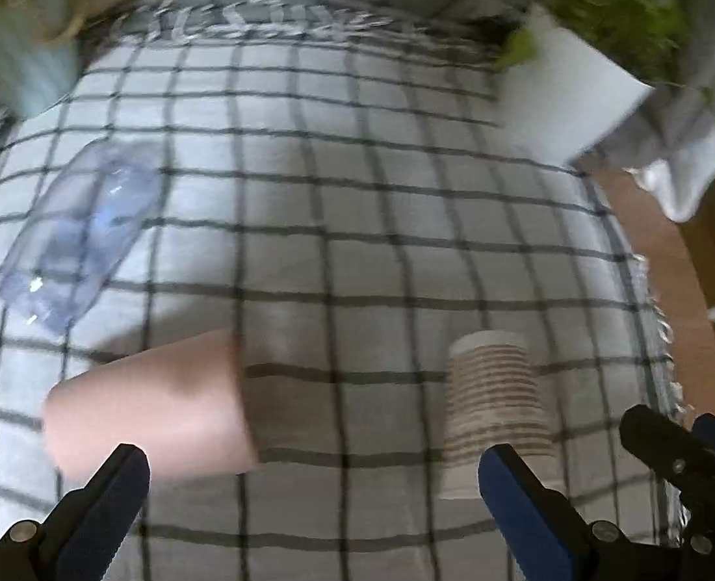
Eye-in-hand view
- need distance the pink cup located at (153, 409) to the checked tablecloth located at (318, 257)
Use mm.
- 160mm
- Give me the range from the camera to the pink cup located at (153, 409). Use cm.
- 15.3cm
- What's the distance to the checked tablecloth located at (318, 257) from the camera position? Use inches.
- 11.0in
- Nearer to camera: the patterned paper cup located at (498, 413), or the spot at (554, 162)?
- The patterned paper cup located at (498, 413)
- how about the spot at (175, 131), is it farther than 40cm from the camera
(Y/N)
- N
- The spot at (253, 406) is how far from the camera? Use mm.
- 227mm
